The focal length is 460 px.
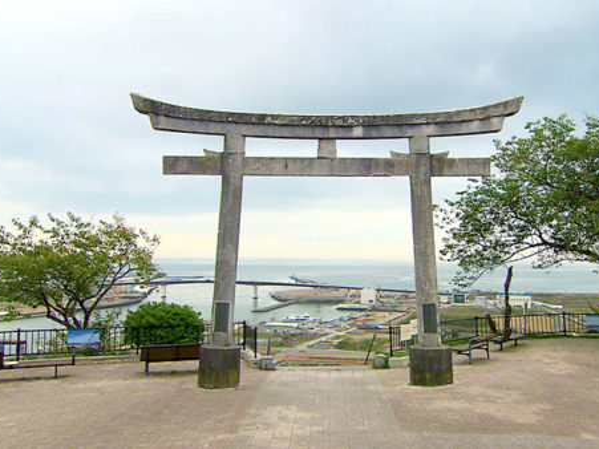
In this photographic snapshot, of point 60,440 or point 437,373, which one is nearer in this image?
point 60,440

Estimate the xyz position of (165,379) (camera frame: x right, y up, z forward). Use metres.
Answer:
(-3.02, -3.48, 10.38)

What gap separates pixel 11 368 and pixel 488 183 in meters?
15.6

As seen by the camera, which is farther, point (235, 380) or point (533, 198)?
point (533, 198)

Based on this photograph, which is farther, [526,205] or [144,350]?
[526,205]

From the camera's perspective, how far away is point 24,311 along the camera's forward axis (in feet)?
200

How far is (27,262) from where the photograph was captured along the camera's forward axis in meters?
15.5

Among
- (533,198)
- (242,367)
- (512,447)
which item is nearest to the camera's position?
(512,447)

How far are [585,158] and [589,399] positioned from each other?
31.7 ft

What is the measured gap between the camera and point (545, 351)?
1305 centimetres

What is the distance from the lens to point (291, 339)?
126 feet

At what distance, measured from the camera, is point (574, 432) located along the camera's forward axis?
6.33m

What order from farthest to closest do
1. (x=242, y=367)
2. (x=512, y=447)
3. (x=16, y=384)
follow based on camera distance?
(x=242, y=367)
(x=16, y=384)
(x=512, y=447)

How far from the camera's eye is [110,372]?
11240 mm

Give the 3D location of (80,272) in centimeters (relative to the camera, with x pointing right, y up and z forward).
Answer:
(-743, -164, 1574)

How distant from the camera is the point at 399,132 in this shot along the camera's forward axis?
10606 millimetres

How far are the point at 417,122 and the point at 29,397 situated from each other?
9.83 metres

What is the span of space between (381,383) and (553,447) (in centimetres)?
428

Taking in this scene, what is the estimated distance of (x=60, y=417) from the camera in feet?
24.3

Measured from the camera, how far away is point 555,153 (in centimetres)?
1546

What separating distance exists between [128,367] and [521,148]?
14809 mm

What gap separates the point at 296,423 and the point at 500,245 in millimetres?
12451

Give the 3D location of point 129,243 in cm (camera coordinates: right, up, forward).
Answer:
(-642, -73, 1748)
